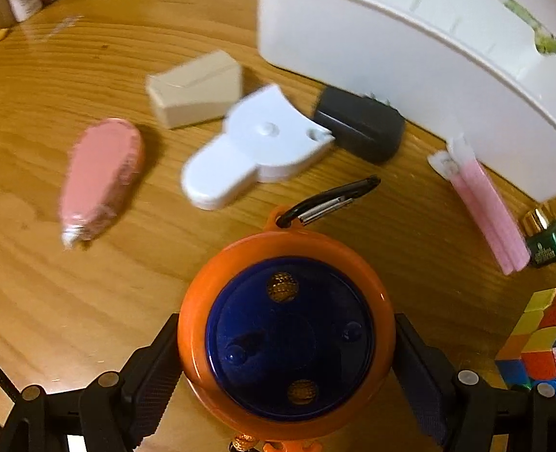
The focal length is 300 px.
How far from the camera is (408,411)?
132 millimetres

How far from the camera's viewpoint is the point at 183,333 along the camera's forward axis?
0.085m

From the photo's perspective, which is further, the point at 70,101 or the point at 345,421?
the point at 70,101

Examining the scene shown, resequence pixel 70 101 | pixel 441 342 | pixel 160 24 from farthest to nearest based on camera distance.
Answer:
pixel 160 24
pixel 70 101
pixel 441 342

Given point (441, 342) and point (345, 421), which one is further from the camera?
point (441, 342)

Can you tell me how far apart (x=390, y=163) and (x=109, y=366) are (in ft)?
0.678

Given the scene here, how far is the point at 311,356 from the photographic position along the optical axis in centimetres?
8.3

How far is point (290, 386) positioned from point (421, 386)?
0.131 ft

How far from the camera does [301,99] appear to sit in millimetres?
195

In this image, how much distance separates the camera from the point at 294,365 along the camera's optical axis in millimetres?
82

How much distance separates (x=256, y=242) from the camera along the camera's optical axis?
93mm

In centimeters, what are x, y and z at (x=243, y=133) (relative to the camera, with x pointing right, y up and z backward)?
(-1.9, 5.0, -15.5)

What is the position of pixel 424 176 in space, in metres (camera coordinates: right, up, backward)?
(0.101, 0.035, -0.187)

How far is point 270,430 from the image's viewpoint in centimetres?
7.9

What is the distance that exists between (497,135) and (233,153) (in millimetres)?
183

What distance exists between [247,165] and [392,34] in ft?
0.379

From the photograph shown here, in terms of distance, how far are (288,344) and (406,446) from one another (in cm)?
12.0

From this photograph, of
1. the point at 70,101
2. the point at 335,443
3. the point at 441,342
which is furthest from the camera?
the point at 70,101

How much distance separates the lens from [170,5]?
0.231 metres

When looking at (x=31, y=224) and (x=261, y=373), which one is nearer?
(x=261, y=373)

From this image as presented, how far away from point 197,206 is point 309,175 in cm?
6.6

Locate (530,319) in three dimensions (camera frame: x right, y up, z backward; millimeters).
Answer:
(176, -63, -145)

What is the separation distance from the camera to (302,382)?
0.081 meters
